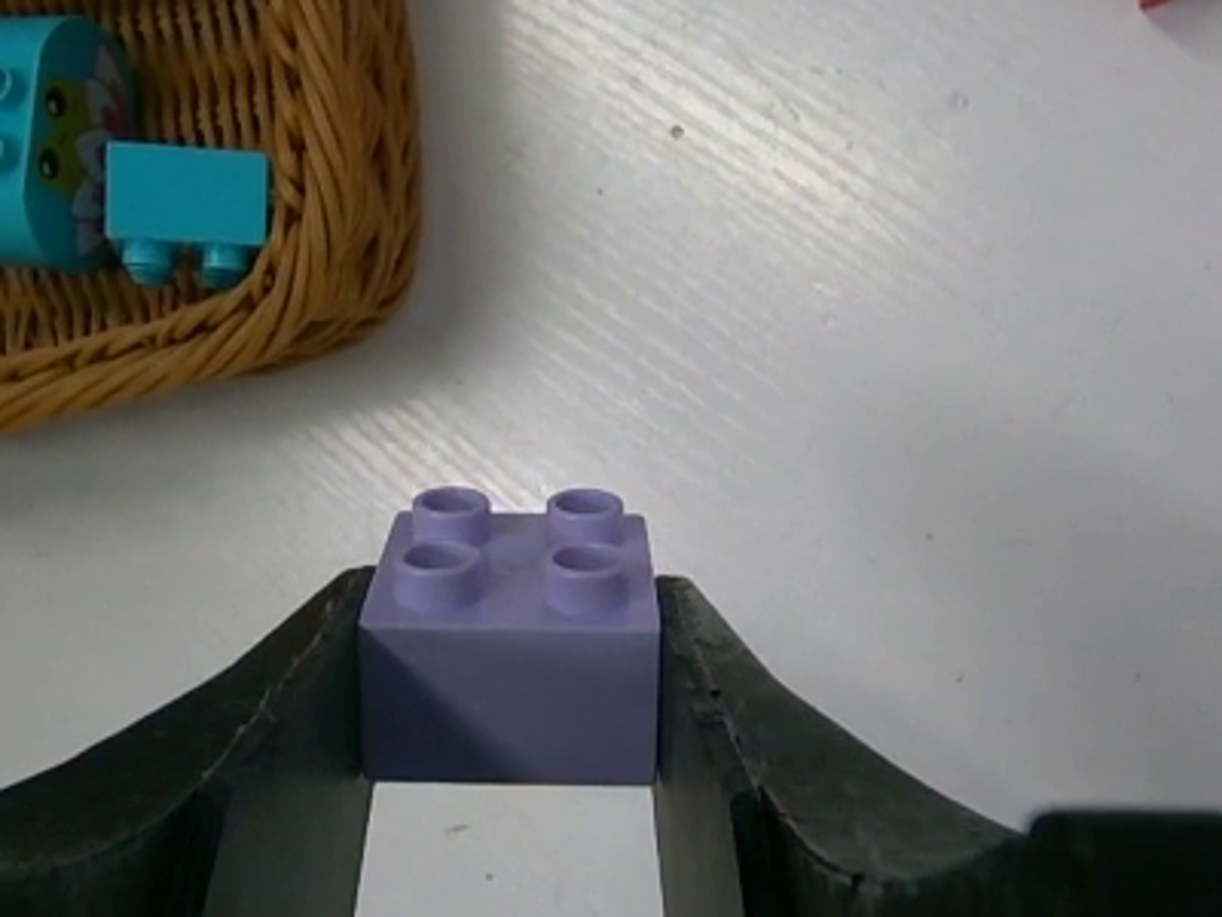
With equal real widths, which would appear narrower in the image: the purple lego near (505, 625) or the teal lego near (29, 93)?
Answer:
the teal lego
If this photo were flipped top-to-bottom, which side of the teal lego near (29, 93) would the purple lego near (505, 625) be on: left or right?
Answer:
right
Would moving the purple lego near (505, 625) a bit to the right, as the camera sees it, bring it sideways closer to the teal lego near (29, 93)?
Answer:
no
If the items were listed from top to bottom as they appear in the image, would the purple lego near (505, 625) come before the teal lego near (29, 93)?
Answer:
no
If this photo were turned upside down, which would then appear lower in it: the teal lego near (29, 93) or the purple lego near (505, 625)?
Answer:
the teal lego
